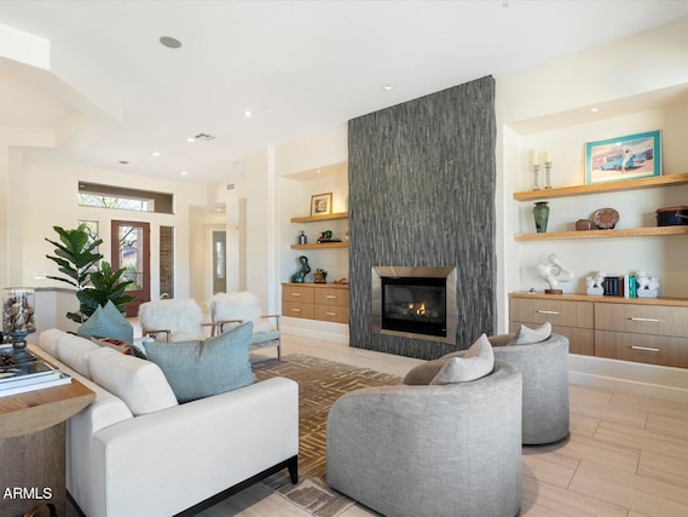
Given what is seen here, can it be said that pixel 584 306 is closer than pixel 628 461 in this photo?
No

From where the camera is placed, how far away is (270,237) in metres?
6.84

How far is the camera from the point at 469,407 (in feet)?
5.50

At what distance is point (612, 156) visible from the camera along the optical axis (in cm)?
399

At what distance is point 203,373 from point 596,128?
452 cm

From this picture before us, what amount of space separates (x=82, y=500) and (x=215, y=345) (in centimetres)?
84

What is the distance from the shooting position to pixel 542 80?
13.2 feet

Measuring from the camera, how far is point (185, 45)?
3.64m

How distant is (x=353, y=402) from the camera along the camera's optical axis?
199 cm

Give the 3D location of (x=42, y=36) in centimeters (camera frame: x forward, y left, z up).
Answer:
(353, 271, 199)

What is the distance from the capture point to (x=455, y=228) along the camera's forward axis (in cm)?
454

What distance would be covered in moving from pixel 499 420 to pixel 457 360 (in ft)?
1.05

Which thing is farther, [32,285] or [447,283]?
[32,285]

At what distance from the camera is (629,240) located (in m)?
3.89

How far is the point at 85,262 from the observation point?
14.9ft

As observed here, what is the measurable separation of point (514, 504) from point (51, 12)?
470 cm

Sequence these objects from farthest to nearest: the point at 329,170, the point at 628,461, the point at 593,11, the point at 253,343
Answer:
1. the point at 329,170
2. the point at 253,343
3. the point at 593,11
4. the point at 628,461

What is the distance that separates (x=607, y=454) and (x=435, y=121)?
3727mm

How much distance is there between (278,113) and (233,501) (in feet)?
15.3

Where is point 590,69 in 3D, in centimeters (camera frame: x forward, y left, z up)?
(372, -241, 184)

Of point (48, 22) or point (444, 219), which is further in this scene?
point (444, 219)

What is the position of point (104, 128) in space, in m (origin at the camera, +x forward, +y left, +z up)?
(5.34, 3.27, 1.77)

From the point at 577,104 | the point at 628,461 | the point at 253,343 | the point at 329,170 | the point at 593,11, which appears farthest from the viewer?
the point at 329,170
